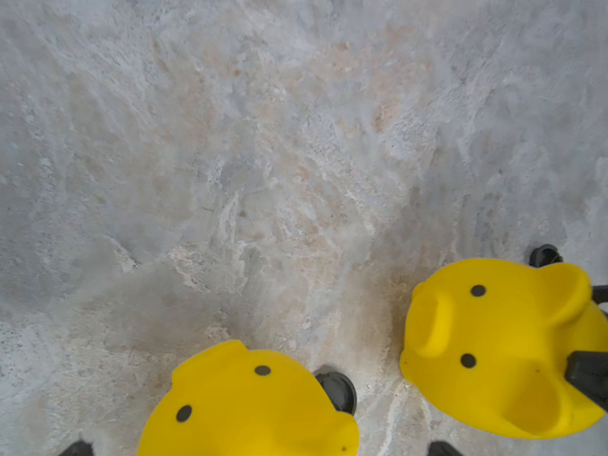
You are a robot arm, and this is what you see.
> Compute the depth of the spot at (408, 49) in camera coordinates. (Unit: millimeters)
Roughly 319 millimeters.
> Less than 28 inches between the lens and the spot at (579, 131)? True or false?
True.
